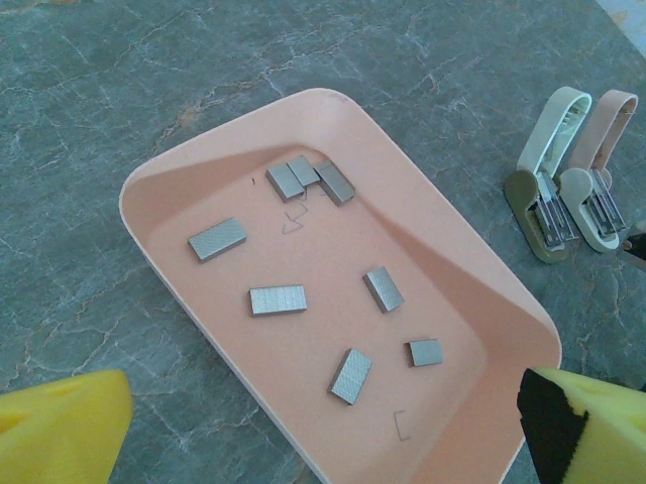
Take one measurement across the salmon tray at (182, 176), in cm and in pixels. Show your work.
True size ≈ 12.9 cm
Opposite edges: (245, 383), (459, 214)
Apparent size = √((459 − 245)² + (383 − 214)²) = 273 px
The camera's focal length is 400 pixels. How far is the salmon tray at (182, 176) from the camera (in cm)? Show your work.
Distance from the camera = focal length × true size / apparent size = 400 × 12.9 / 273 = 18.9 cm
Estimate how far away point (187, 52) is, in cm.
24.1
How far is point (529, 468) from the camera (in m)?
0.204
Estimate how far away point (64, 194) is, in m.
0.181
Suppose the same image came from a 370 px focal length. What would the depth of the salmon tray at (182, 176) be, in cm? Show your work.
Distance from the camera = focal length × true size / apparent size = 370 × 12.9 / 273 = 17.5 cm
